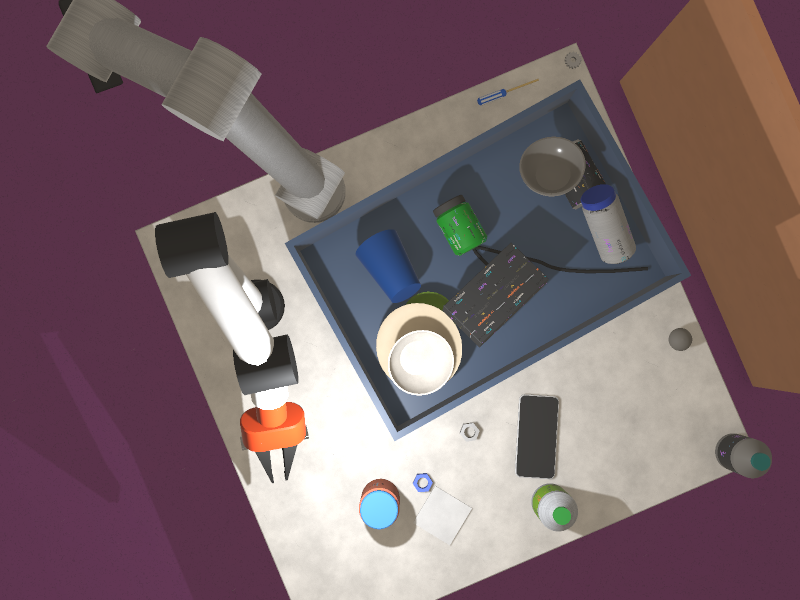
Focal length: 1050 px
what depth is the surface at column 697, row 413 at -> The surface at column 697, row 413 sits about 1.97 m away.
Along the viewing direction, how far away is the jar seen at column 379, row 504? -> Looks like 1.83 m.
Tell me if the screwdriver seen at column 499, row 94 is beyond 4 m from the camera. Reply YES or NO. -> NO
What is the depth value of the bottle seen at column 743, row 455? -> Depth: 1.84 m.
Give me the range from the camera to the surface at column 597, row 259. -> 1.98 m.
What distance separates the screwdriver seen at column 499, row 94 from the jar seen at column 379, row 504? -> ~0.79 m
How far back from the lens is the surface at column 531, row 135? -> The depth is 1.98 m.
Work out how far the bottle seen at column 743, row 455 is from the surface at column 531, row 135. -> Around 0.70 m.
